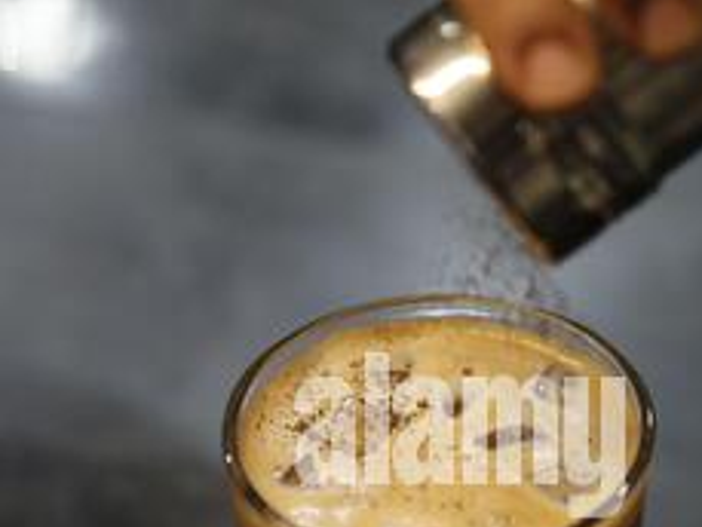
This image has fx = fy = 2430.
Prompt: Tell me the distance between the metal shaker @ (x=633, y=90) and the glass rim @ (x=421, y=307). A rough figure will do.
Response: 107 mm.

Prompt: Of the metal shaker and the glass rim, which has the smaller depth?
Response: The metal shaker.

